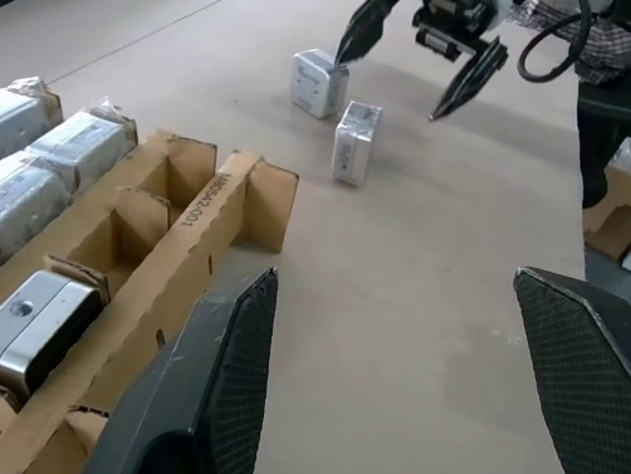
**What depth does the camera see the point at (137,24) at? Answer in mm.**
Around 437 mm

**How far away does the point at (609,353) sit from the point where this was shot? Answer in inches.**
Around 2.5 in

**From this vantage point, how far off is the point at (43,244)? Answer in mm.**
Around 201 mm

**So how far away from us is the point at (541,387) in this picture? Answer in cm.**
Around 8.8 cm

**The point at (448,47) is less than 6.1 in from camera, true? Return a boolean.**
False

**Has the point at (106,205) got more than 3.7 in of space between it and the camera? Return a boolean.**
True

